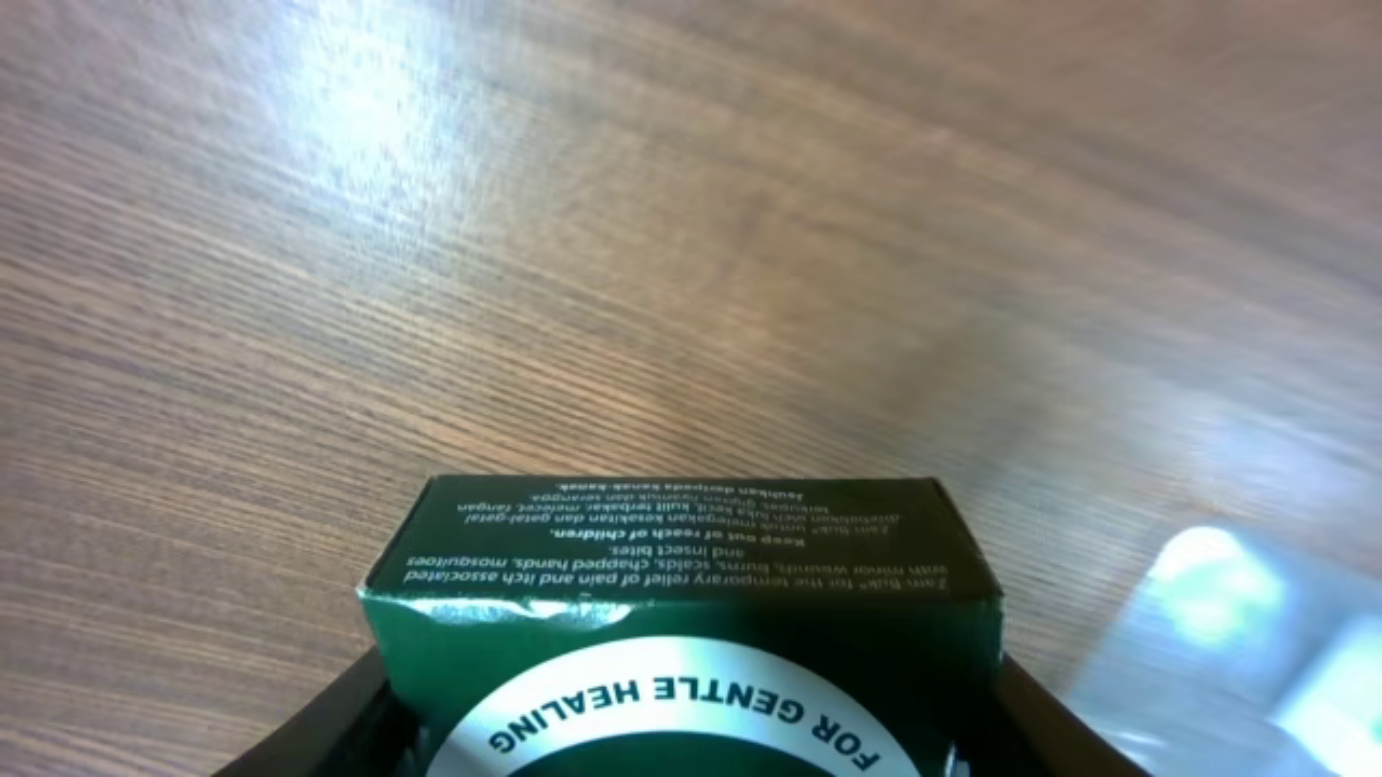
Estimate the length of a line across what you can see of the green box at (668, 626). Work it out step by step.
True size ≈ 5.9 cm
Endpoints: (372, 626), (1000, 626)
Size in pixels = 1000 - 372 = 628 px
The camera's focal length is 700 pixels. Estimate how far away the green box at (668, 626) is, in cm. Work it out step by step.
Depth = focal length · true size / size in pixels = 700 · 5.9 / 628 = 6.6 cm
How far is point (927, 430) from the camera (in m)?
0.213
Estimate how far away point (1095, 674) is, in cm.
23.6
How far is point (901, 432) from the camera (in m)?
0.212
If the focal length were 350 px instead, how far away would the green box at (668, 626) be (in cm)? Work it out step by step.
Depth = focal length · true size / size in pixels = 350 · 5.9 / 628 = 3.3 cm
